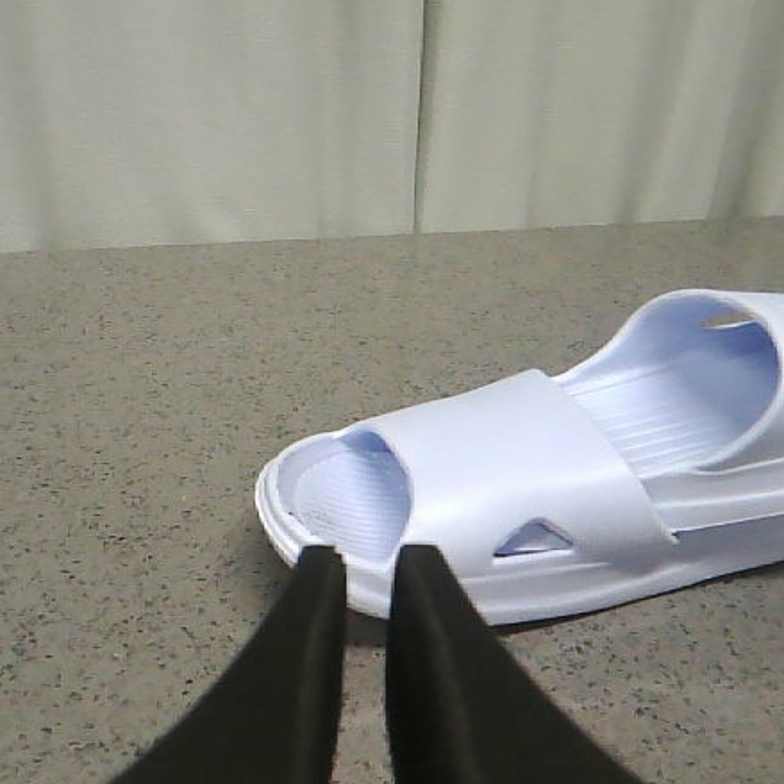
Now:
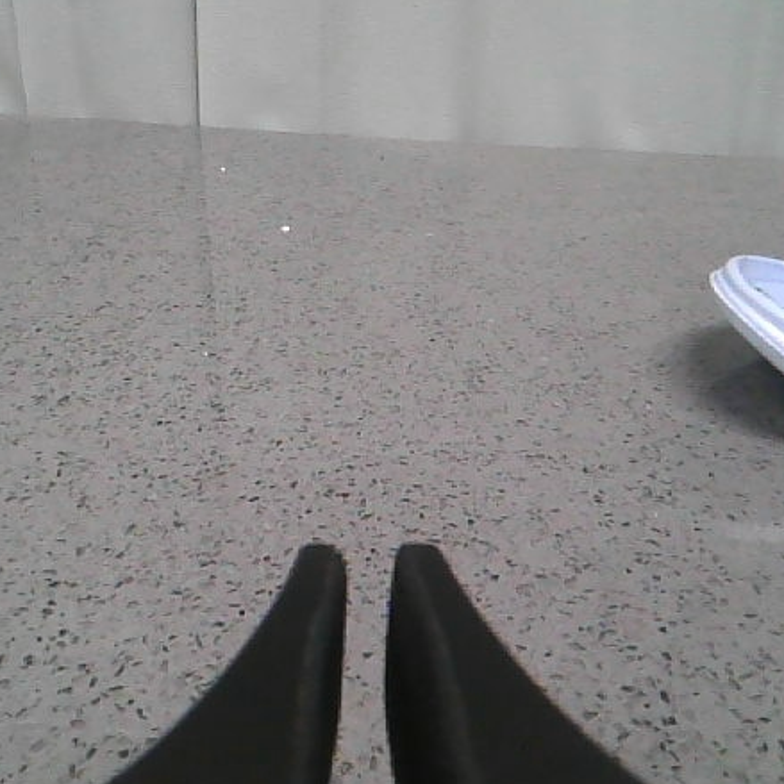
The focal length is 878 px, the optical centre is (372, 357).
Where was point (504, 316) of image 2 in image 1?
[69, 526]
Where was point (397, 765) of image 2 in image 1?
on the gripper
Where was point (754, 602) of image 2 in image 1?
out of view
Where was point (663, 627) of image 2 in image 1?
out of view
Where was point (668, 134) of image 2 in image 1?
[257, 223]
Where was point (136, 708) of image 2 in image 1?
out of view
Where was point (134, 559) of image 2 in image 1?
out of view
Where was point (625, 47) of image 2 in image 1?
[199, 144]
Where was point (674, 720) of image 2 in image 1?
out of view
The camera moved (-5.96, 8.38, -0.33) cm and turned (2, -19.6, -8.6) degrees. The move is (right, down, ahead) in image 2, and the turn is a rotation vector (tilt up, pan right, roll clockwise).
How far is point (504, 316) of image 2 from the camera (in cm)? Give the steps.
Match in image 1: (69, 526)
Lens distortion: small
Without the rotation = (69, 526) rotated by (-2, 19.6, 8.6) degrees = (356, 524)
Shift in y = 524 - 316 = 208 px
Pixels from centre = 524 - 357 = 167 px
Depth = (focal length · move down - pixels from centre · move ahead) / shift = (878 · 8.38 - 167 · (-0.33)) / 208 = (7357.64 - (-55.11)) / 208 = 7412.75 / 208 = 35.6 cm
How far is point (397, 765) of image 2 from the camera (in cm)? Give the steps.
Match in image 1: it moves with the camera, so can't triangulate
Depth by eye ≈ 10.1 cm
